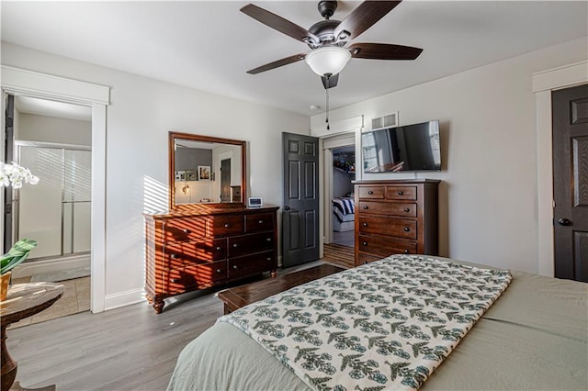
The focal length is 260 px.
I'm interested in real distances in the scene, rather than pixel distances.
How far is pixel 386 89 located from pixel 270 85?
1490mm

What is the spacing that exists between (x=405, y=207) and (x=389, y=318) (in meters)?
2.13

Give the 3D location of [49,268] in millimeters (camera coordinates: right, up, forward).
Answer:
(-3625, -1082, 3916)

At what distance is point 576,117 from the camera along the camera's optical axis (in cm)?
226

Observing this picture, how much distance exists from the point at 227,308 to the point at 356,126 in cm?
310

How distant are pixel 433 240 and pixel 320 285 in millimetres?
2135

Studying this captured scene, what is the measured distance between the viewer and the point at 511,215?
2615 millimetres

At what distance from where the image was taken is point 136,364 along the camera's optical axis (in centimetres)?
186

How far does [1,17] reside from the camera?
197 cm

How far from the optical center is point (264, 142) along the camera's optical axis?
4082 mm

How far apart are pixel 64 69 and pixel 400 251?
3.89 m

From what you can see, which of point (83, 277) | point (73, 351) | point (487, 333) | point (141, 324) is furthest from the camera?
point (83, 277)

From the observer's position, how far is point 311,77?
9.89 feet

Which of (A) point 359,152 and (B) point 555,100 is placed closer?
(B) point 555,100

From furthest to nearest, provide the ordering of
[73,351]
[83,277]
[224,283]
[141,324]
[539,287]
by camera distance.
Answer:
[83,277] → [224,283] → [141,324] → [73,351] → [539,287]

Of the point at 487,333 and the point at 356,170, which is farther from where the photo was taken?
the point at 356,170

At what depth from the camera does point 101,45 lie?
234cm

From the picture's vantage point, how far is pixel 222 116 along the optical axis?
3633mm

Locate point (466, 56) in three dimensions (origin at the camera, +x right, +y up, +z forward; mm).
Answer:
(1661, 1342, 2551)

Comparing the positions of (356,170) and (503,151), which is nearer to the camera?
(503,151)

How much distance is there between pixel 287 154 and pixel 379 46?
8.35 ft

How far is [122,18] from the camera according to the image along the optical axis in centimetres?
196

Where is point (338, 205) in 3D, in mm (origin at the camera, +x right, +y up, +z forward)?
(1159, -251, 6879)
